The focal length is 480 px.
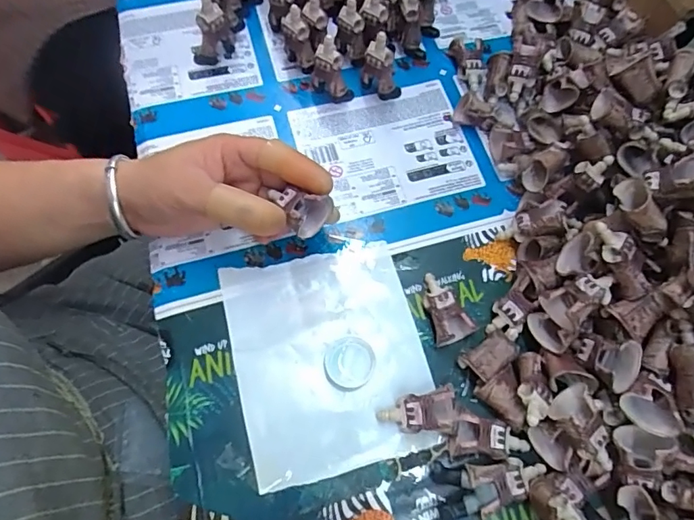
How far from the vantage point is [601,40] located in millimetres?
381

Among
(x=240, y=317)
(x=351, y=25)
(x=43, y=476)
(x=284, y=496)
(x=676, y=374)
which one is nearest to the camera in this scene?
(x=43, y=476)

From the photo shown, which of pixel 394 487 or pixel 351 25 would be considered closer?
pixel 394 487

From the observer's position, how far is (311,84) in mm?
404

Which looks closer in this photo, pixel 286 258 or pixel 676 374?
pixel 676 374

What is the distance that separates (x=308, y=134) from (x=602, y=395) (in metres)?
0.282

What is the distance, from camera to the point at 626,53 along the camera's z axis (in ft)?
1.228

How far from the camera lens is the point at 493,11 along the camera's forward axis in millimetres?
433

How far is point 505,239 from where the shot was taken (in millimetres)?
353

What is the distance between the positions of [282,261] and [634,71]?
0.289m

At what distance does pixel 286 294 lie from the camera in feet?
1.121

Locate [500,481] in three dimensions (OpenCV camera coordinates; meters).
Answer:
(0.091, 0.131, 0.288)

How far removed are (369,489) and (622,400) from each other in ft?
0.513

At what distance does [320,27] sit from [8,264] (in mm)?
291

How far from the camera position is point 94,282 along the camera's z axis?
1.530 ft

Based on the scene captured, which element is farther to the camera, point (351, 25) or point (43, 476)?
point (351, 25)

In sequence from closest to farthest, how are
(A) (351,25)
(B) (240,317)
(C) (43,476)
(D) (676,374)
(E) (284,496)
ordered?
(C) (43,476), (D) (676,374), (E) (284,496), (B) (240,317), (A) (351,25)

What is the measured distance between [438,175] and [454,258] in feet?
0.226

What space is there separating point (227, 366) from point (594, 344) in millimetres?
234

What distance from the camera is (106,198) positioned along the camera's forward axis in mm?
328

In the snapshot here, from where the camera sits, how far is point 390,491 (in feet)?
0.989

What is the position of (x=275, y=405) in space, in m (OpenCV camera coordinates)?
(-0.045, 0.092, 0.315)

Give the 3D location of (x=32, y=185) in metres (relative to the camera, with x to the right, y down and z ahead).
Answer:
(-0.213, -0.051, 0.339)
